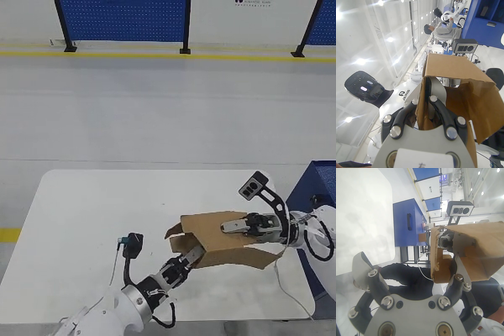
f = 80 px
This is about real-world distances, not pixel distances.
Prompt: From the spot at pixel (414, 186), how far is the spot at pixel (372, 178)? Write numbers in words.
Response: three thousand seven hundred twenty-three millimetres

Prompt: what is distance of the spot at pixel (407, 184) to the camera
Write numbers in words.
Response: two thousand five hundred fifty-two millimetres

Prompt: How far back from the lens is the spot at pixel (358, 198)? Write numbers in words.
Response: three hundred seventeen millimetres

Prompt: Need depth of the spot at pixel (418, 192) from the camera. Write numbers in words.
Response: three thousand seven hundred sixty-seven millimetres

Prompt: Find which of the spot at pixel (372, 178) and the spot at pixel (356, 228) lies farther from the camera.
Response: the spot at pixel (372, 178)

Prompt: The spot at pixel (364, 184) and the spot at pixel (414, 186): which is further from the camera?
Response: the spot at pixel (414, 186)

